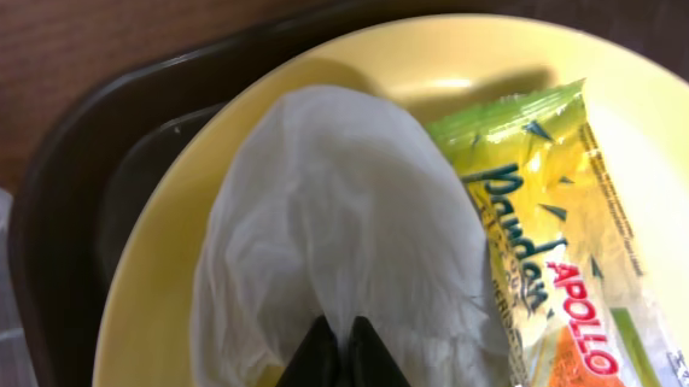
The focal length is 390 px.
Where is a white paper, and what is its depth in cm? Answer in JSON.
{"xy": [323, 210], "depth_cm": 9.6}
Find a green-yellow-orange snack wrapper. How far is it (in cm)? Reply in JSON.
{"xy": [552, 258], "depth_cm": 10.7}
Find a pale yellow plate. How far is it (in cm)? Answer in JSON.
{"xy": [431, 53], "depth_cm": 10.8}
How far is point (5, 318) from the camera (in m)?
0.108
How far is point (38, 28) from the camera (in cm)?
12.5
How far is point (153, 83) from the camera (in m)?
0.123
